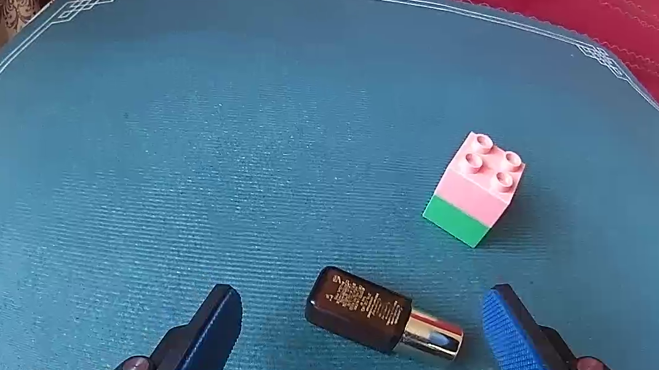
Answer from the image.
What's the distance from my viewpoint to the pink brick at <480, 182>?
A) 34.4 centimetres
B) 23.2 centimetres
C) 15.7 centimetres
C
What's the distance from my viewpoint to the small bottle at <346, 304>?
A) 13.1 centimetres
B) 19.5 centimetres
A
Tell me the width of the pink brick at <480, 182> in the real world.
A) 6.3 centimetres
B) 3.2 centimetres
B
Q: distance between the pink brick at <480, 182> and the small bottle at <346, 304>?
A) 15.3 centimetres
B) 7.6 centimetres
B
